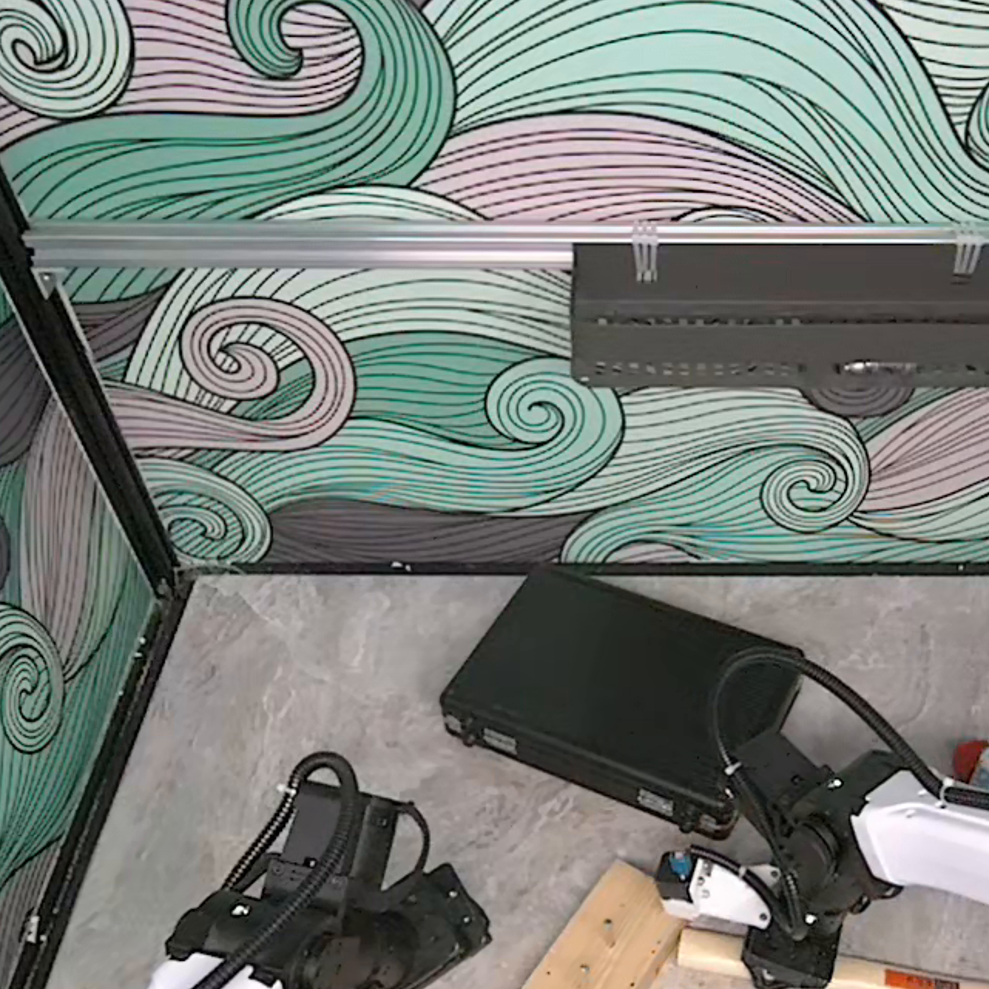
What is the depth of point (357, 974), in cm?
68.3
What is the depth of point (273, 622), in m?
1.193
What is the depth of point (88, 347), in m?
1.062
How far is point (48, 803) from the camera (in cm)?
105.4
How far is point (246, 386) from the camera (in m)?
1.104
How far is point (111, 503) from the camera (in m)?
1.171
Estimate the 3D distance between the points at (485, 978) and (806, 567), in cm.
60.1
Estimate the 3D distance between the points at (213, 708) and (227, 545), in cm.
23.4
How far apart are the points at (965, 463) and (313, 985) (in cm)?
87.2
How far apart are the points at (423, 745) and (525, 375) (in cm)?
37.5
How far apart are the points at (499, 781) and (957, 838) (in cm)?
53.5
